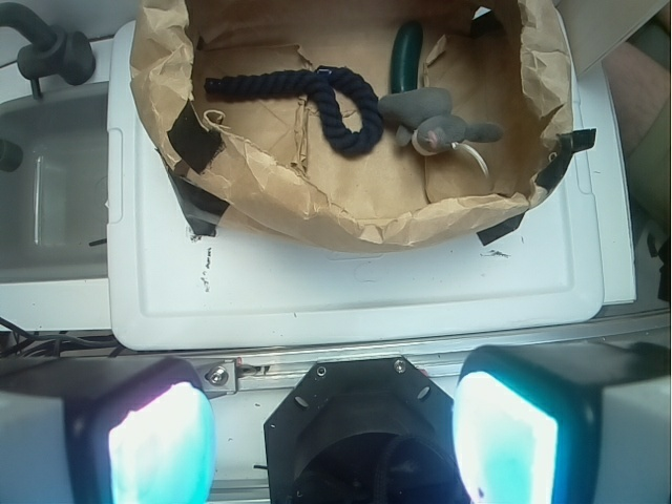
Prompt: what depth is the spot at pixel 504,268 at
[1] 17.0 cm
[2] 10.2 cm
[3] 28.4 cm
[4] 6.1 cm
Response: 3

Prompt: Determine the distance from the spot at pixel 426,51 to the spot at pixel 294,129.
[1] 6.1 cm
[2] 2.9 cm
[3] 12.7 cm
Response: 3

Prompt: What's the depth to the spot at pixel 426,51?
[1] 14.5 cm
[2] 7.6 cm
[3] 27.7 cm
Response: 3

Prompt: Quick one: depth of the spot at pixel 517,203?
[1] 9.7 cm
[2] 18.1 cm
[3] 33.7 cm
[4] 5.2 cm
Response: 2

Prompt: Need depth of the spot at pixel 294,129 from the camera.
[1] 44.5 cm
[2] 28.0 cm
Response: 2

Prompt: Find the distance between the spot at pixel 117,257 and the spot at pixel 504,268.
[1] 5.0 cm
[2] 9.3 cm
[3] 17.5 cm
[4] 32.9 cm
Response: 4

